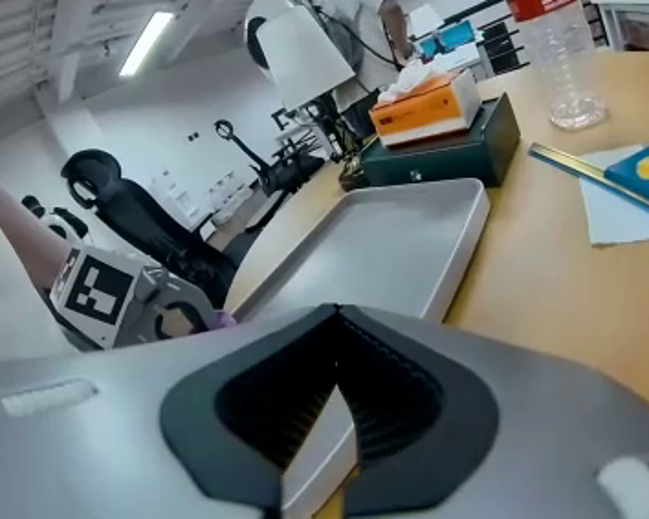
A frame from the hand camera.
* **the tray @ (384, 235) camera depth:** 32.9 cm
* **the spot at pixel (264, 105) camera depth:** 366.6 cm
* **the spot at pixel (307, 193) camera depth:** 63.5 cm
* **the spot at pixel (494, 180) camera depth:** 27.2 cm
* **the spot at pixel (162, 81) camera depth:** 280.8 cm
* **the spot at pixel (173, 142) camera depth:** 302.9 cm
